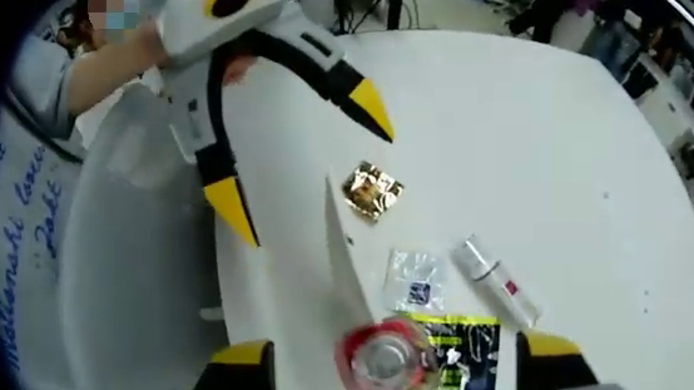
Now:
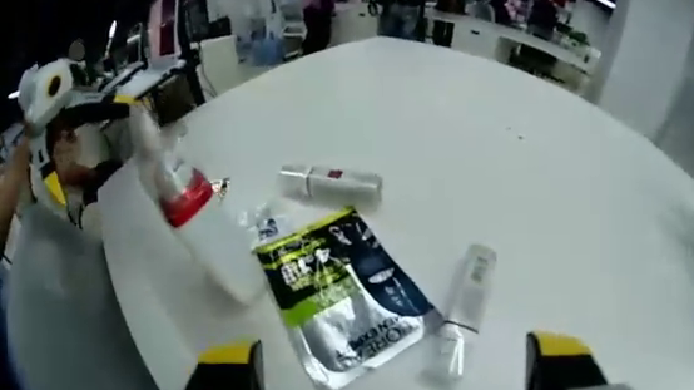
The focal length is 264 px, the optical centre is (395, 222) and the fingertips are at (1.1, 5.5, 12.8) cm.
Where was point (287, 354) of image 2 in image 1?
out of view
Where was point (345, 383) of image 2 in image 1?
out of view
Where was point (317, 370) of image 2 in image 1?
out of view
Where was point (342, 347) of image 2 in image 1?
out of view
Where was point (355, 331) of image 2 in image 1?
out of view
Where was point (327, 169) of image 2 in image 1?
[508, 277]
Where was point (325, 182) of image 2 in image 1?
[498, 289]
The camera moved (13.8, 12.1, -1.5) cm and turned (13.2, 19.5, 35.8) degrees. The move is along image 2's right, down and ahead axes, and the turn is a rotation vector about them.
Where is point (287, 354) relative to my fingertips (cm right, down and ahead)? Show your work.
Same point in image 1: out of view, so can't triangulate
Depth ≈ 18.3 cm
Right of the camera ≈ -8.8 cm
Down from the camera ≈ 10.8 cm
From the fingertips = (right, down, depth) − fingertips = (-8.8, 10.8, 18.3) − (1.1, 5.5, 12.8) = (-9.9, 5.3, 5.5) cm
Would the fingertips close on that exact spot? no
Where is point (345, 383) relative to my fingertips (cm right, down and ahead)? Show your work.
Same point in image 1: out of view, so can't triangulate
Depth ≈ 17.1 cm
Right of the camera ≈ -3.8 cm
Down from the camera ≈ 12.2 cm
From the fingertips = (right, down, depth) − fingertips = (-3.8, 12.2, 17.1) − (1.1, 5.5, 12.8) = (-4.9, 6.7, 4.3) cm
Would the fingertips close on that exact spot? no
